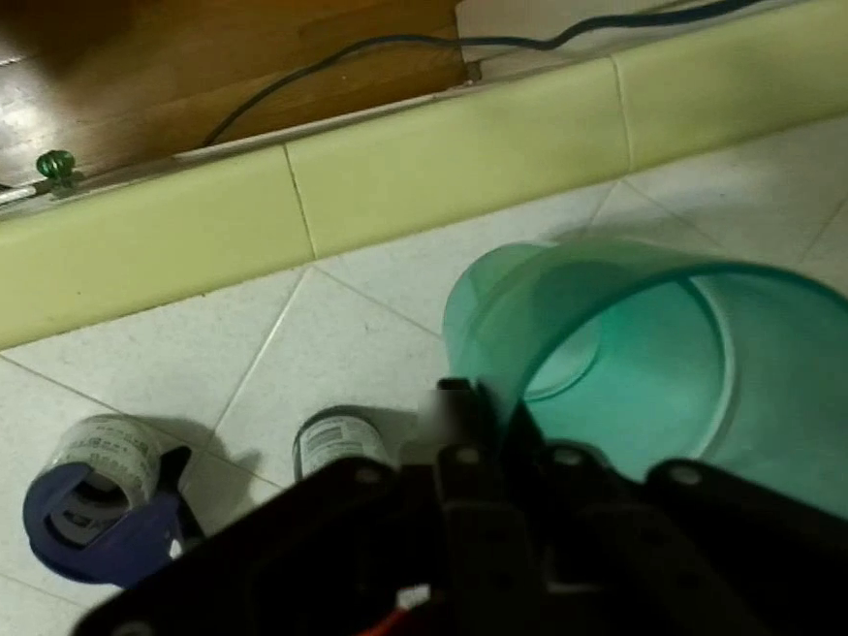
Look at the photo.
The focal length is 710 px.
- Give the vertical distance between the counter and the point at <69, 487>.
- It's 53 mm up.
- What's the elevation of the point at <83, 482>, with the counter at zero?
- It's 42 mm up.
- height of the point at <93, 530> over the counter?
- Its height is 48 mm.
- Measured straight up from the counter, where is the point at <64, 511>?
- Its height is 48 mm.
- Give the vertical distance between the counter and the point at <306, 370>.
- It's 0 mm up.
